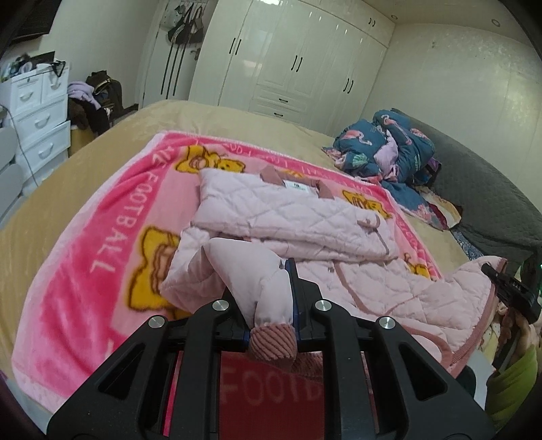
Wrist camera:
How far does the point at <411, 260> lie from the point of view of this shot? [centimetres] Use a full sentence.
The z-distance from the camera to the point at <411, 260> is 53.1 centimetres.
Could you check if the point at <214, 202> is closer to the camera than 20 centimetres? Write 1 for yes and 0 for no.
0
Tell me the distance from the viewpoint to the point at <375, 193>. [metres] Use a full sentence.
The point at <375, 193> is at a depth of 0.923 metres.
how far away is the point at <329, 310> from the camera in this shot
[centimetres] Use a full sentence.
The z-distance from the camera to the point at <329, 310> is 7.3 centimetres.
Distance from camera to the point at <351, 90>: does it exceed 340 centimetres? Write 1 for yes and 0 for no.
0
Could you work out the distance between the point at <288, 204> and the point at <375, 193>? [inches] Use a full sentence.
The direct distance between the point at <288, 204> and the point at <375, 193> works out to 27.4 inches.
